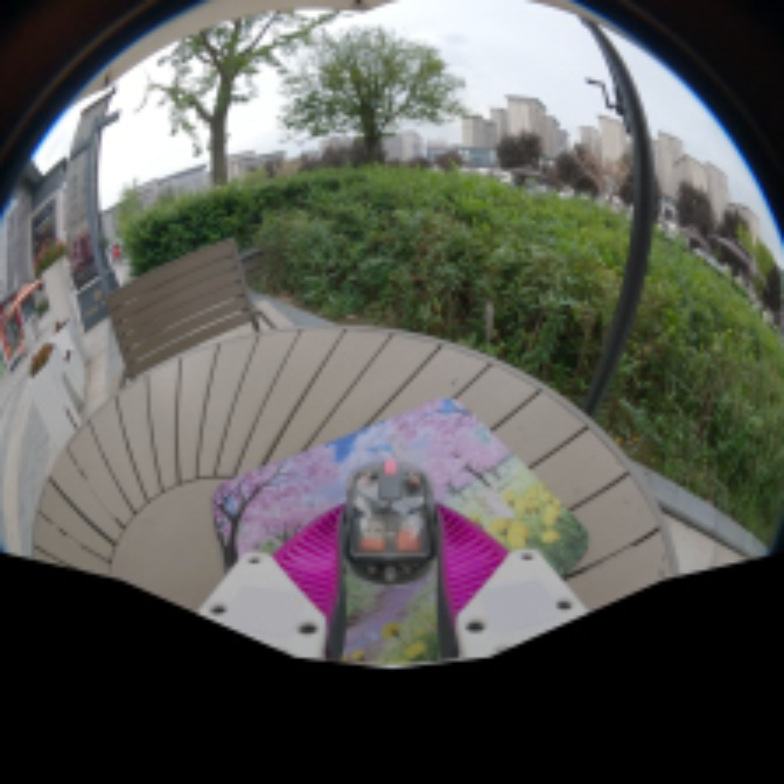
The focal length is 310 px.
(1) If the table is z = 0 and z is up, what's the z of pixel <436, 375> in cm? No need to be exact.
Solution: 0 centimeters
